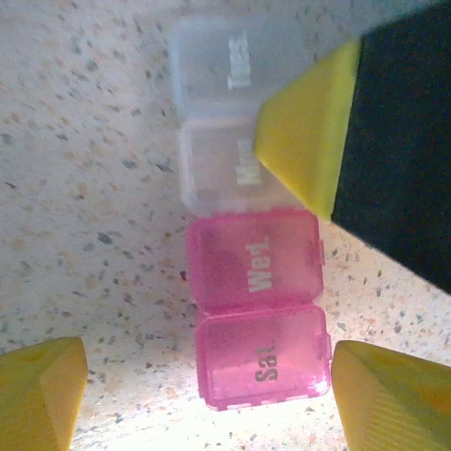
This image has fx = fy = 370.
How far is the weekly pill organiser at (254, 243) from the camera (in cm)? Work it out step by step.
Physical size ≈ 12.7 cm
Opposite edges: (234, 17), (268, 402)
Size in pixels = √((268 - 234)² + (402 - 17)²) = 386 px
Distance = focal length × physical size / size in pixels = 370 × 12.7 / 386 = 12.2 cm
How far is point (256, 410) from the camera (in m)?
0.131
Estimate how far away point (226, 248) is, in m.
0.112
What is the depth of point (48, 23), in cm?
12.0
